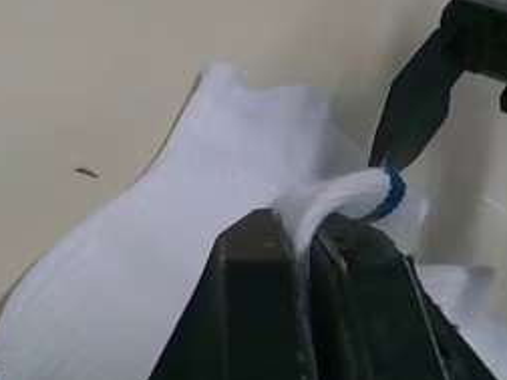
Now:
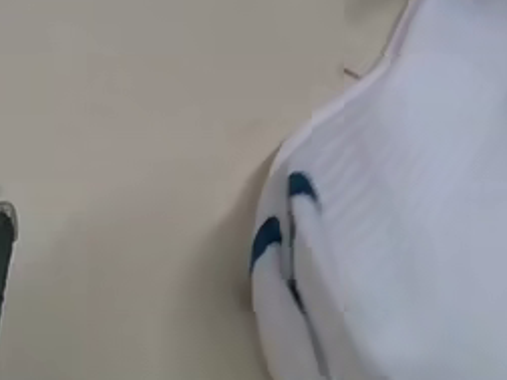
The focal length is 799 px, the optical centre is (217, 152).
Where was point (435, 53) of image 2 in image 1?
[179, 137]
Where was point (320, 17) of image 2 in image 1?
[60, 109]
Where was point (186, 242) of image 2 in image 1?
out of view
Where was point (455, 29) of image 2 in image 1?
[199, 105]
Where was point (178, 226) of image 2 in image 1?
out of view
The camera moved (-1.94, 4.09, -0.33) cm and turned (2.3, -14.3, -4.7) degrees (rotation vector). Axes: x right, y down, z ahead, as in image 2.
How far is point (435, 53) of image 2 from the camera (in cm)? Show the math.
Same point in image 1: (179, 137)
Lens distortion: small
Without the rotation = (179, 137) rotated by (-2.3, 14.3, 4.7) degrees = (381, 174)
Shift in y = 174 − 53 = 121 px
Pixels from centre = 174 − 152 = 22 px
Depth = (focal length × move down − pixels from centre × move ahead) ÷ shift = (799 × 4.09 − 22 × (-0.33)) ÷ 121 = (3267.91 − (-7.26)) ÷ 121 = 3275.17 ÷ 121 = 27.1 cm
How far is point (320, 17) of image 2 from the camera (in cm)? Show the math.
Same point in image 1: (60, 109)
Lens distortion: small
Without the rotation = (60, 109) rotated by (-2.3, 14.3, 4.7) degrees = (264, 137)
Shift in y = 137 − 17 = 120 px
Pixels from centre = 137 − 152 = -15 px
Depth = (focal length × move down − pixels from centre × move ahead) ÷ shift = (799 × 4.09 − (-15) × (-0.33)) ÷ 120 = (3267.91 − 4.95) ÷ 120 = 3262.96 ÷ 120 = 27.2 cm
